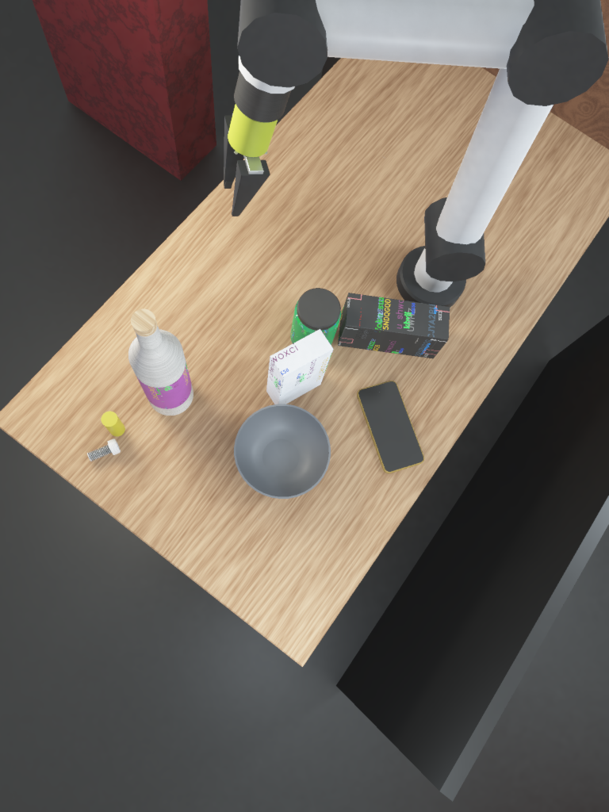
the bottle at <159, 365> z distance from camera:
0.853 meters
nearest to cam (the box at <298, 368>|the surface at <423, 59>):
the surface at <423, 59>
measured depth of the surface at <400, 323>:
1.037 meters
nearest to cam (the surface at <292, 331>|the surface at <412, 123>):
the surface at <292, 331>
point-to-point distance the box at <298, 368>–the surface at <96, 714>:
1.232 meters
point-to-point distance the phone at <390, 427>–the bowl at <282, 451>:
0.190 meters
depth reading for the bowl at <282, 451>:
1.044 meters
